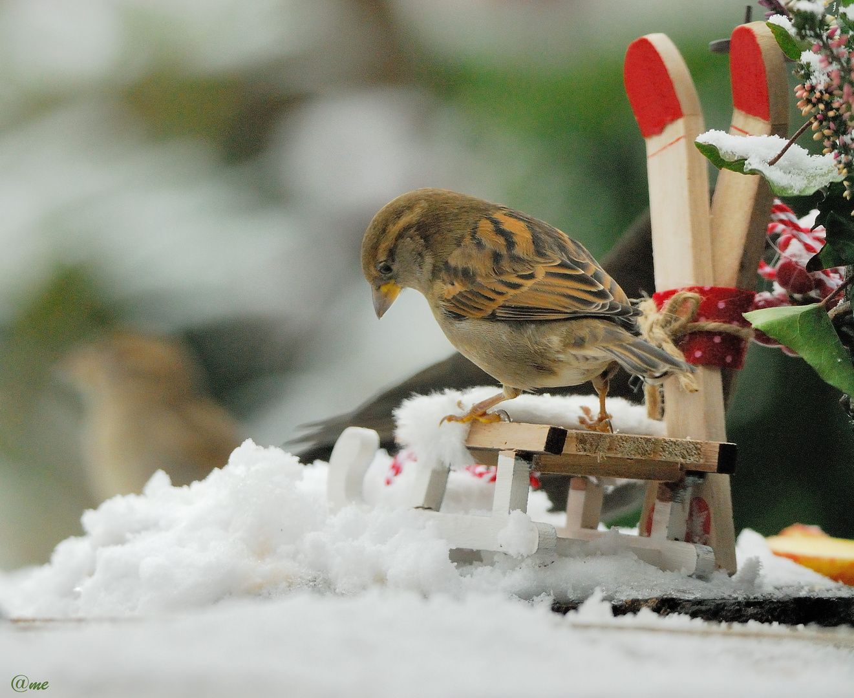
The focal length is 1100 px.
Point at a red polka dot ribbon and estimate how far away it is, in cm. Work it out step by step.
Pixel: (715, 313)
Opposite edges: (705, 285), (724, 367)
Apparent span = √((724 − 705)² + (367 − 285)²) = 84 px
True span ≈ 2.8 cm
Distance from the camera = focal length × true span ÷ apparent span = 1100 × 2.8 ÷ 84 = 36.7 cm
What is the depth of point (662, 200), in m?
0.382
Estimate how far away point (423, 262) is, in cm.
35.8
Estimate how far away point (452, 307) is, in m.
0.350
